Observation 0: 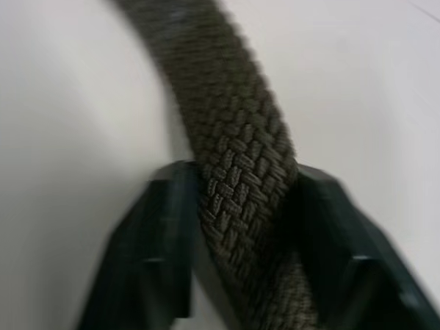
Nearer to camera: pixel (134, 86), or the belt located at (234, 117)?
the belt located at (234, 117)

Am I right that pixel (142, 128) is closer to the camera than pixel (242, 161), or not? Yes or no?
no

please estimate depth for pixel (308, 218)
approximately 6.8cm

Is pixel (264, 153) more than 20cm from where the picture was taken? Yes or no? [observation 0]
no

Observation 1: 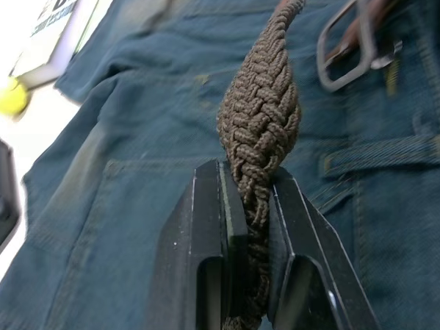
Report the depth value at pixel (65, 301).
approximately 22.3cm

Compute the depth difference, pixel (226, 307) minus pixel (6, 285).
approximately -16.8cm

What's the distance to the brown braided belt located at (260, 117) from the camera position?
approximately 7.6cm

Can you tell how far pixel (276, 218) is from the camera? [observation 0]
approximately 7.5cm

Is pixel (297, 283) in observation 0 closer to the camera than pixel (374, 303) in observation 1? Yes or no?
yes

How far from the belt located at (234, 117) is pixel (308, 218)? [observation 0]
approximately 3.3cm

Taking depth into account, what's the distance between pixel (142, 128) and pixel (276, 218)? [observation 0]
approximately 5.7cm

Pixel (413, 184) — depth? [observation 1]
approximately 13.0cm

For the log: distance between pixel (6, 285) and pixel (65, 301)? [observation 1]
approximately 5.5cm

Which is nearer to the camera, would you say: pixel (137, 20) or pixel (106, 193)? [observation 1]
pixel (106, 193)

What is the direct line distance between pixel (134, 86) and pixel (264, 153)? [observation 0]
approximately 5.9cm

